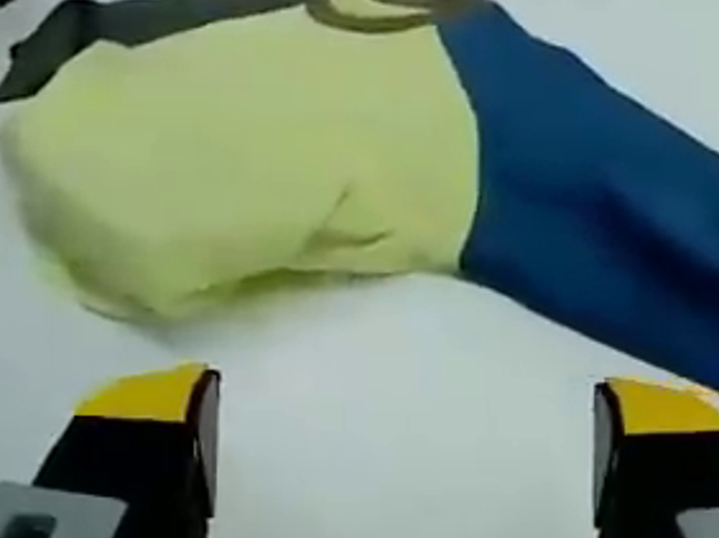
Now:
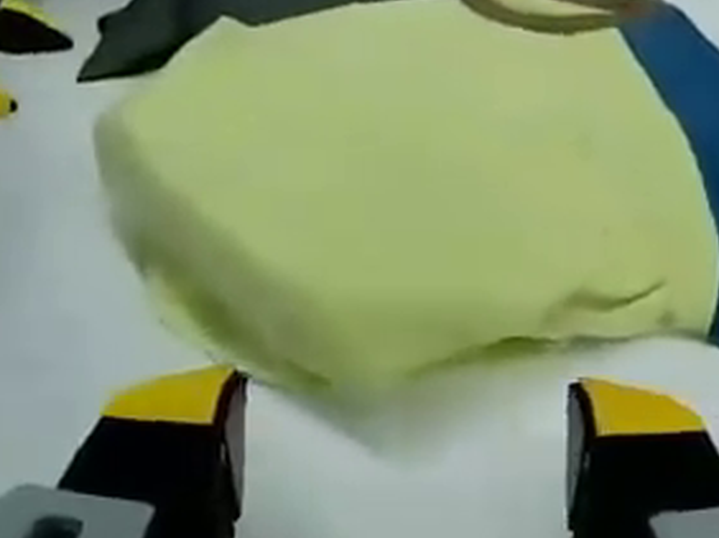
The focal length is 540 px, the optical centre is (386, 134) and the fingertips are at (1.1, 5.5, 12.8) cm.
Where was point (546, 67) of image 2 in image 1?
[367, 63]
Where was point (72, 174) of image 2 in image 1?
out of view
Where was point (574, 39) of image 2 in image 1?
[396, 37]
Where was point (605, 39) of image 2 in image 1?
[422, 35]
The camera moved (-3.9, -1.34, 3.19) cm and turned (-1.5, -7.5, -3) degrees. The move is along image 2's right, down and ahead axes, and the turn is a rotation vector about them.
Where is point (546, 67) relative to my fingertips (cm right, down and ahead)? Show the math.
Same point in image 1: (367, 63)
Lens distortion: too large to triangulate
Depth by eye ≈ 26.8 cm
Right of the camera ≈ 8.3 cm
Down from the camera ≈ -3.4 cm
From the fingertips = (right, down, depth) - fingertips = (8.3, -3.4, 26.8) - (1.1, 5.5, 12.8) = (7.2, -8.9, 14.0) cm
Between the fingers? no
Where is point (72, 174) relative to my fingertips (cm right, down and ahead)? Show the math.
Same point in image 1: out of view, so can't triangulate
Depth by eye ≈ 27.7 cm
Right of the camera ≈ -18.3 cm
Down from the camera ≈ 2.3 cm
From the fingertips = (right, down, depth) - fingertips = (-18.3, 2.3, 27.7) - (1.1, 5.5, 12.8) = (-19.4, -3.2, 14.9) cm
Between the fingers? no
